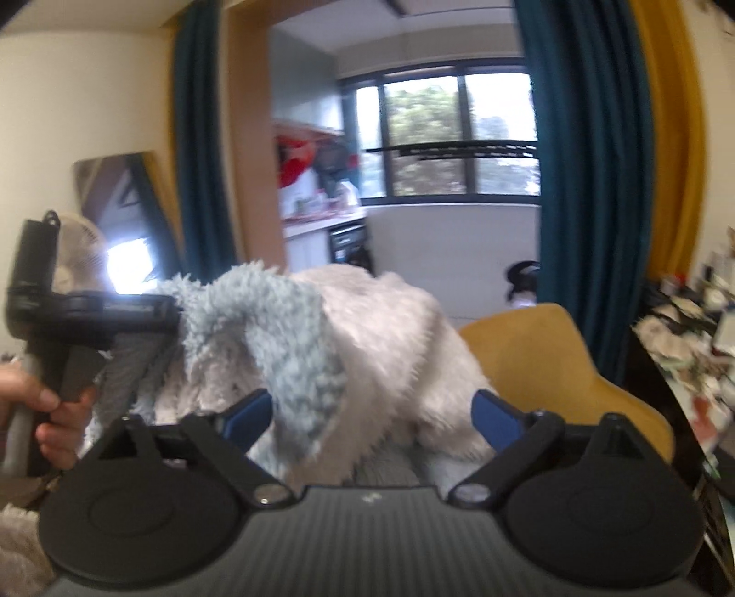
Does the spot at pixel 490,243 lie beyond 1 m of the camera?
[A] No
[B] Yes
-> [B]
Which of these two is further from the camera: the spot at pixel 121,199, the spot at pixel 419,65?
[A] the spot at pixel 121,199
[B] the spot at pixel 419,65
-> [B]
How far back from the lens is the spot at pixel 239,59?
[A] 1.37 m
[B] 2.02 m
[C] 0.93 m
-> [A]
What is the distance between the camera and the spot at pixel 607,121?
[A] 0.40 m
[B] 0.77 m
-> [B]
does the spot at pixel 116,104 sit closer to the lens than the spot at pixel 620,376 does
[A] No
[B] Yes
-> [A]
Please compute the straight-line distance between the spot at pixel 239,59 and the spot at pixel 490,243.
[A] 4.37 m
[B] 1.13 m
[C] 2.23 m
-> [C]
